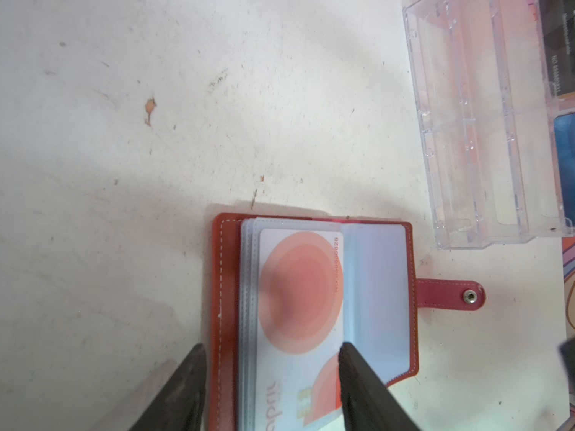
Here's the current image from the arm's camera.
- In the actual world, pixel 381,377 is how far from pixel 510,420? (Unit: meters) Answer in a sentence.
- That's roughly 0.295 m.
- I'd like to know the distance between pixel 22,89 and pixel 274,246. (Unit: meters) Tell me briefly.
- approx 0.100 m
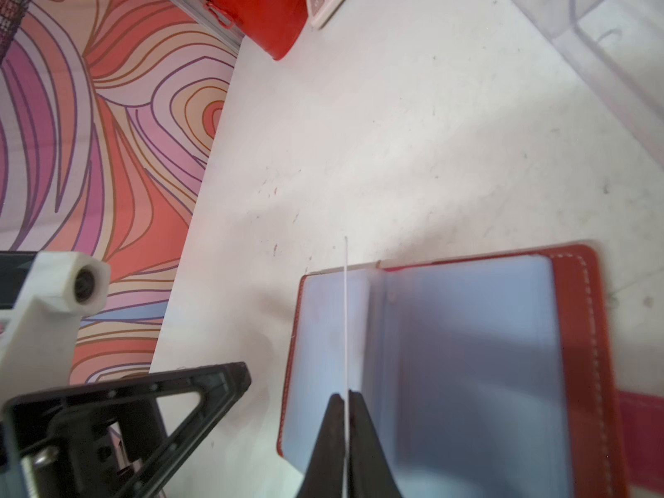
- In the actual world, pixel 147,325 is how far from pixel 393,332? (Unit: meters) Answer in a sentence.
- That's roughly 0.523 m.
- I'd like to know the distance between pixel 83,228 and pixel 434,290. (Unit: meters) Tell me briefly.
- approx 0.564 m
